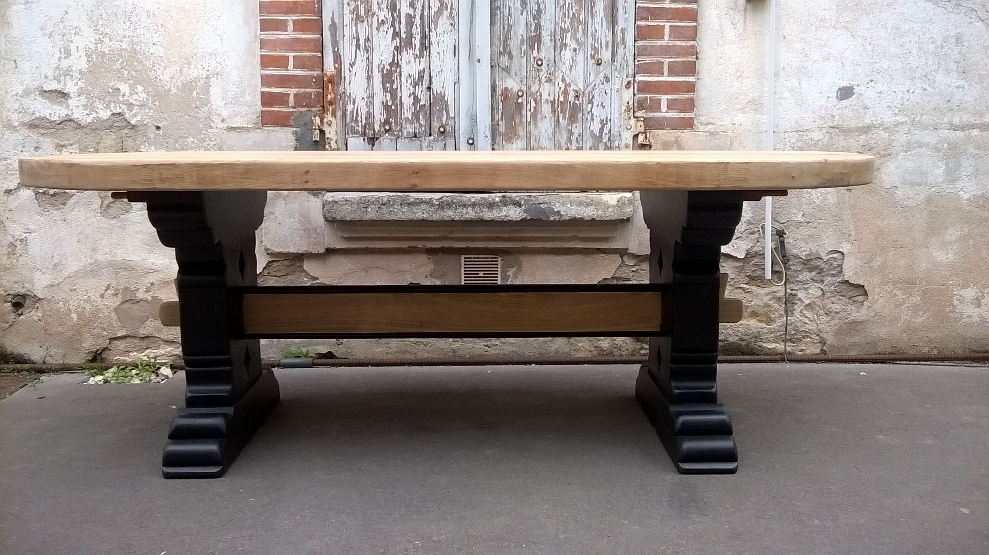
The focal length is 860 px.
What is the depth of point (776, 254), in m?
3.09
